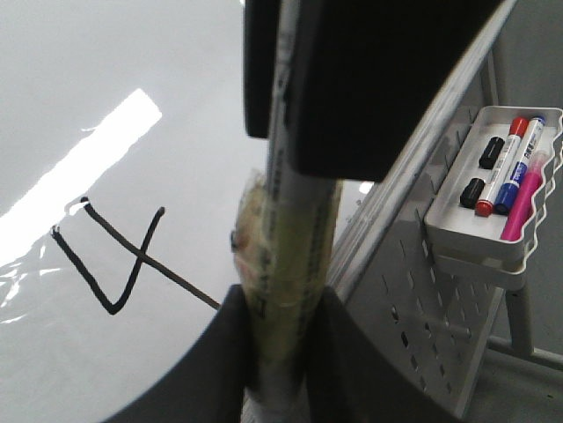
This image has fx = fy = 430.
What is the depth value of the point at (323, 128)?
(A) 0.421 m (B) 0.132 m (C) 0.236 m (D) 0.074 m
(D) 0.074 m
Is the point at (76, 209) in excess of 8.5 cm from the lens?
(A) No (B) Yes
(B) Yes
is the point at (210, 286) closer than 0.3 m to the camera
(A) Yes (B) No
(A) Yes
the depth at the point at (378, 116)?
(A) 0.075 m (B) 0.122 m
(A) 0.075 m
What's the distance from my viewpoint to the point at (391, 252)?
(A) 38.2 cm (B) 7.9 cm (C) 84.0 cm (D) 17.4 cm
(A) 38.2 cm
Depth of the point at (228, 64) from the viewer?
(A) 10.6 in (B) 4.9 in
(A) 10.6 in
